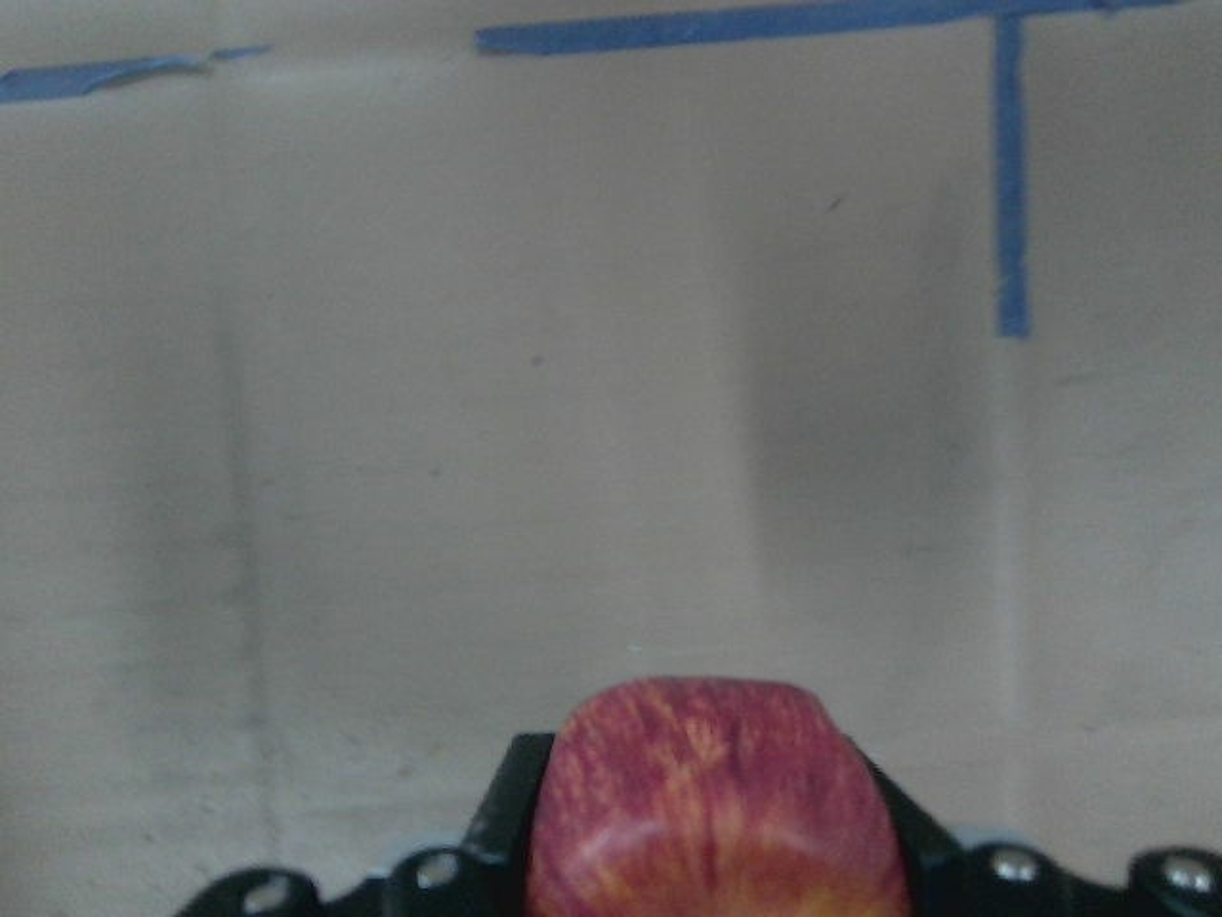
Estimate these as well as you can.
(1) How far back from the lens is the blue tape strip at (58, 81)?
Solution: ~0.270 m
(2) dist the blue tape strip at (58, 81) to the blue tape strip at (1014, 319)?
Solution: ~0.307 m
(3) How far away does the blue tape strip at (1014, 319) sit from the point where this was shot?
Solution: ~0.279 m
